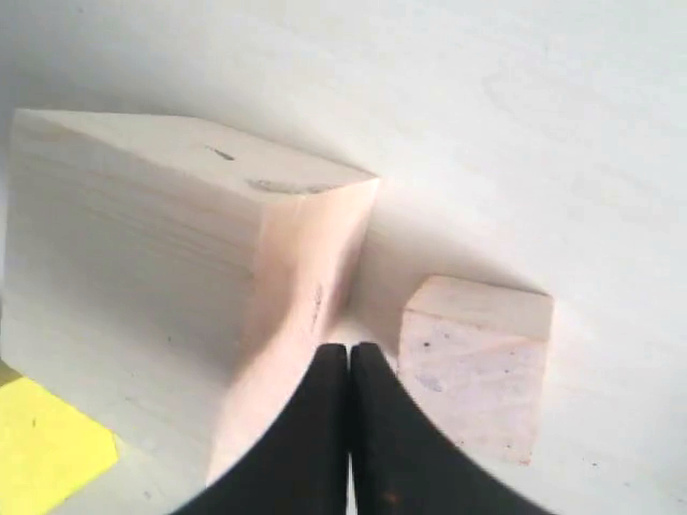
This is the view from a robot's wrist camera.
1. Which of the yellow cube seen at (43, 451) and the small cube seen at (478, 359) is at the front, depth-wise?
small cube
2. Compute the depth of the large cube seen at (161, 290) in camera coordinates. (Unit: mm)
130
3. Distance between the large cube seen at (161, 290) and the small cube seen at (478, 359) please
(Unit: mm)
84
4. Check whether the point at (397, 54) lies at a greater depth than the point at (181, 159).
yes
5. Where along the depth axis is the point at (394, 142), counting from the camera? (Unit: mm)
185
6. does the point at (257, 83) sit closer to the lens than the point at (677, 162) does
no
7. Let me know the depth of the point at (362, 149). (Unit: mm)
190
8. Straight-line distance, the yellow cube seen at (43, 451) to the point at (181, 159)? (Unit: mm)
180
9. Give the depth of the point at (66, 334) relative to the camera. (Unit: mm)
148
